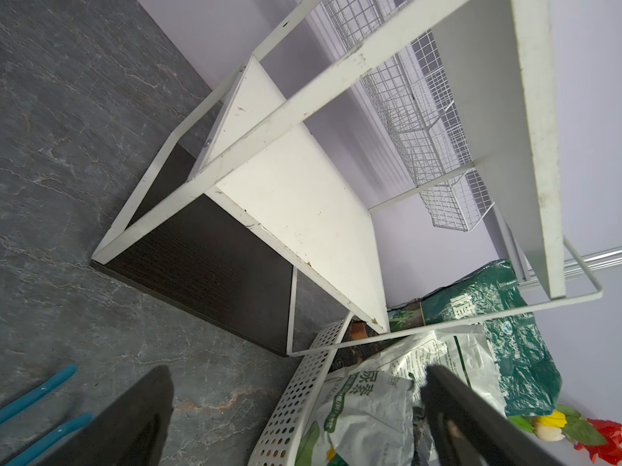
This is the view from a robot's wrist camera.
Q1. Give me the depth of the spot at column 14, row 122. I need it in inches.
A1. 8.8 inches

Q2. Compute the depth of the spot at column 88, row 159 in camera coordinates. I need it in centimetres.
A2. 26.8 centimetres

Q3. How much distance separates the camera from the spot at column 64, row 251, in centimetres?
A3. 22.6 centimetres

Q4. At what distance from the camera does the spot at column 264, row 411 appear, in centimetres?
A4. 35.1 centimetres

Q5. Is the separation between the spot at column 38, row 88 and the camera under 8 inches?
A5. No

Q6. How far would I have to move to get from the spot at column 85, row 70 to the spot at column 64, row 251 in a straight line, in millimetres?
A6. 217 millimetres

